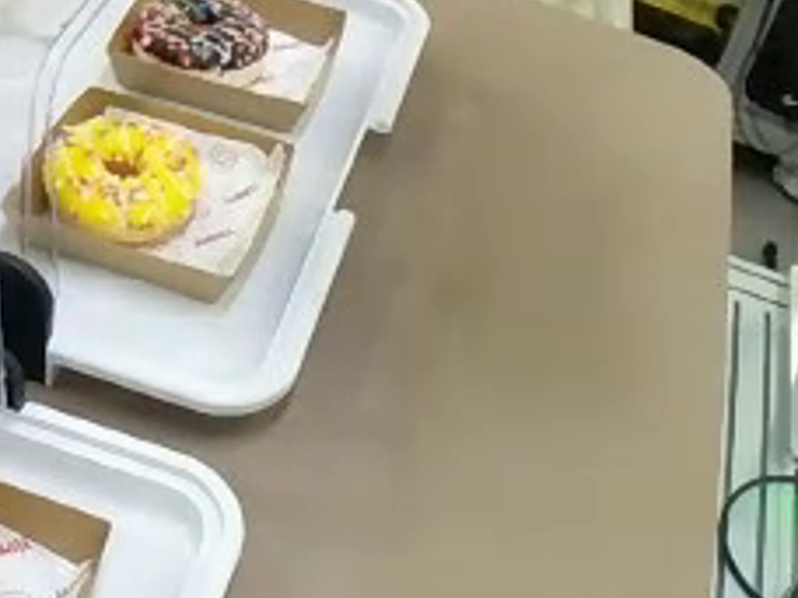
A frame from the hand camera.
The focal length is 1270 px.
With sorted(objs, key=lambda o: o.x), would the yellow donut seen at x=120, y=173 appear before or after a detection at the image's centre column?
before
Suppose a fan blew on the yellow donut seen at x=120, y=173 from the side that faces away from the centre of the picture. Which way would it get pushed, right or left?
right
